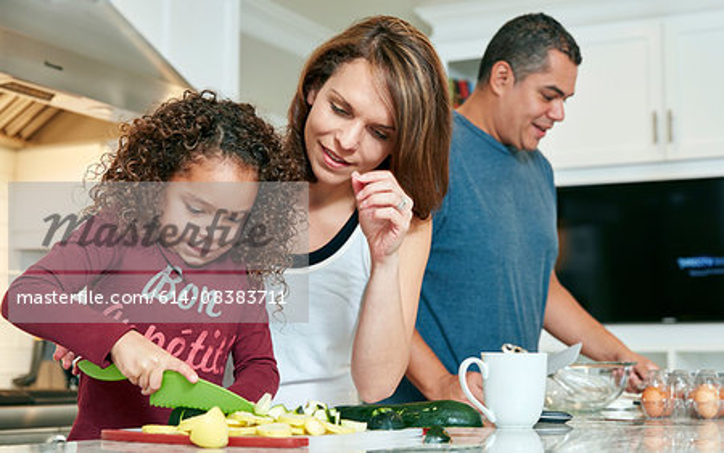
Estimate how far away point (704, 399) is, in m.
1.16
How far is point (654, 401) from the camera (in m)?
1.19
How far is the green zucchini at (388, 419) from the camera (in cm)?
85.8
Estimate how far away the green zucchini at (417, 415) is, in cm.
92.2
